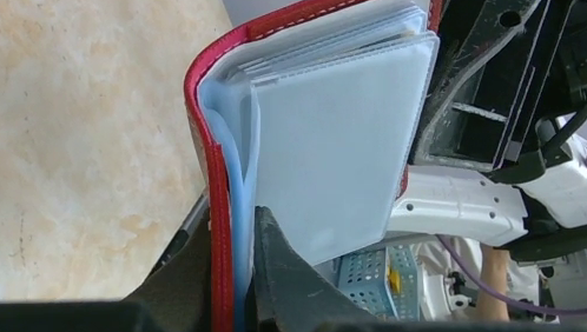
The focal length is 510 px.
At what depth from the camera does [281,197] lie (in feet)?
0.494

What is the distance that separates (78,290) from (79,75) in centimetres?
16.2

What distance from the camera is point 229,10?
0.748 meters

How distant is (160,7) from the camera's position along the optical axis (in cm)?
52.2

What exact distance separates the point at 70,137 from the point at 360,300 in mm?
604

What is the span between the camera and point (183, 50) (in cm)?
54.7

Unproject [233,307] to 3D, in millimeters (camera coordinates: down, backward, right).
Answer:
(26, -93, -11)

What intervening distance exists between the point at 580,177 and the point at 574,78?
175mm

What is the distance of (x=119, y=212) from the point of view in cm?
39.0

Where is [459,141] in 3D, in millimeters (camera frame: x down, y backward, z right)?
(-11, -233, 72)

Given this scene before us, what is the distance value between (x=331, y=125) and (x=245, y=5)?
25.49 inches

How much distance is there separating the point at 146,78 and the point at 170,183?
0.101m

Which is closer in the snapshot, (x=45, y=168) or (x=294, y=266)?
(x=294, y=266)

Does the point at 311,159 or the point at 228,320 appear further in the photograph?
the point at 311,159

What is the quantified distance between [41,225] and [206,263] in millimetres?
257

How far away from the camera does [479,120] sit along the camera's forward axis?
0.768 feet

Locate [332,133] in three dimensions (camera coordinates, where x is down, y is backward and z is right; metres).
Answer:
(-0.009, -0.142, 0.010)

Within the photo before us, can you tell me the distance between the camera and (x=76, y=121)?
364 mm

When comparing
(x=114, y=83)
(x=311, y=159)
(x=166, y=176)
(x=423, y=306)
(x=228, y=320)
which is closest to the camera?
(x=228, y=320)

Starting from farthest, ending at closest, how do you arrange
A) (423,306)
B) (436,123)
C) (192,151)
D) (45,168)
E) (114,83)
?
(423,306) → (192,151) → (114,83) → (45,168) → (436,123)

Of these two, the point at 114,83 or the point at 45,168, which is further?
the point at 114,83

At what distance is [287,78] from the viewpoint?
0.126m

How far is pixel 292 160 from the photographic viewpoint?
0.143m
